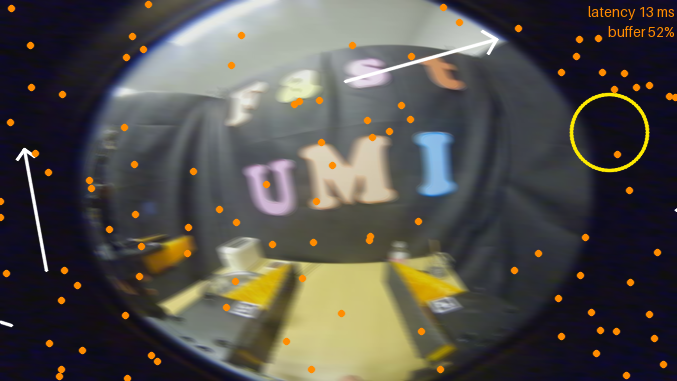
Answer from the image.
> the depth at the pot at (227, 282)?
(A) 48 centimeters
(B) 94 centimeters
A
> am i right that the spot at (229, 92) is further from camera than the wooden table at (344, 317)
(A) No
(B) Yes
B
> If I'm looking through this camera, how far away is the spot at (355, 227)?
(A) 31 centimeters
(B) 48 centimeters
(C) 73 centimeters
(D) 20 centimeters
C
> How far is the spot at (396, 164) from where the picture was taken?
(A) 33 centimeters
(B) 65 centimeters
B
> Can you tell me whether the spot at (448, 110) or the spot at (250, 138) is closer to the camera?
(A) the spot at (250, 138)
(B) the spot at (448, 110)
B
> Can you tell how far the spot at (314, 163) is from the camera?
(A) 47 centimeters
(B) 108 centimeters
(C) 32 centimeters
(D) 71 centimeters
D
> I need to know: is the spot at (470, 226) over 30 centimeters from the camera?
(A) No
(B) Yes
B
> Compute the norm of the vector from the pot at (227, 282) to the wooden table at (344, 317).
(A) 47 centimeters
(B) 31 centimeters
A
